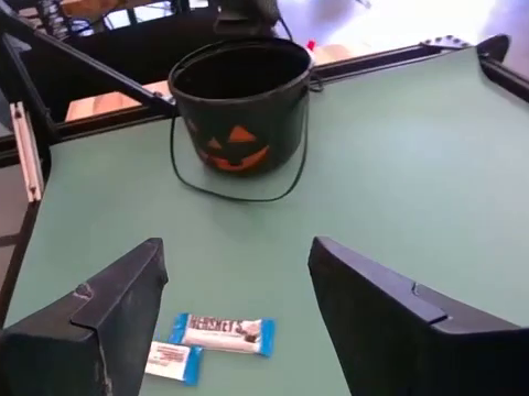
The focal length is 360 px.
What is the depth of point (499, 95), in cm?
53.0
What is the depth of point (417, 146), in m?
0.480
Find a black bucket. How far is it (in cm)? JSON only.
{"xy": [240, 105], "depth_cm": 38.2}
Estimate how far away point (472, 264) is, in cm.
35.0
